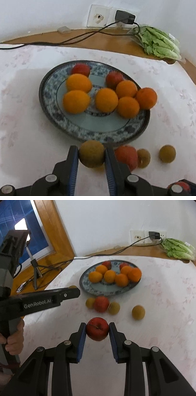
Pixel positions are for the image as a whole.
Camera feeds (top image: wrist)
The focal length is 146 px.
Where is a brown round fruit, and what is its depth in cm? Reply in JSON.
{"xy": [91, 153], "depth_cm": 11.3}
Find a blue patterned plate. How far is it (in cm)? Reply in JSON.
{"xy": [72, 127], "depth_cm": 18.5}
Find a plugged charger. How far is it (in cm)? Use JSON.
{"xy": [125, 17], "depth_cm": 43.0}
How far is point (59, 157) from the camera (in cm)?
16.4
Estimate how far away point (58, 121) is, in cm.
18.0
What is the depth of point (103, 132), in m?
0.19
